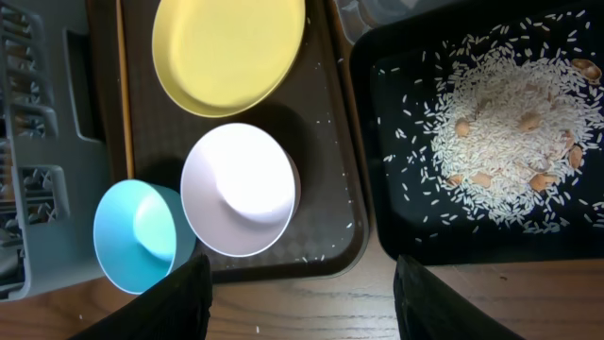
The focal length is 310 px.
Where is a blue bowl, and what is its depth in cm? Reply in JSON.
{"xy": [145, 239], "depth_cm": 36.7}
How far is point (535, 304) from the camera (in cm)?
23.0
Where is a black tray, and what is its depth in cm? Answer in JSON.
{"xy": [393, 45], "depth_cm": 25.8}
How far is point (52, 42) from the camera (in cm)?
37.2
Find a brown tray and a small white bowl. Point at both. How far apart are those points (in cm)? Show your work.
Brown tray: at (300, 114), depth ≈ 30.0 cm
Small white bowl: at (240, 180), depth ≈ 31.8 cm
Difference across the image ≈ 9.0 cm
Depth difference = 31.8 − 30.0 = 1.8 cm
Distance = √(difference across the image² + depth difference²) = √(9.0² + 1.8²) = 9.2 cm
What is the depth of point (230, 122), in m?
0.330
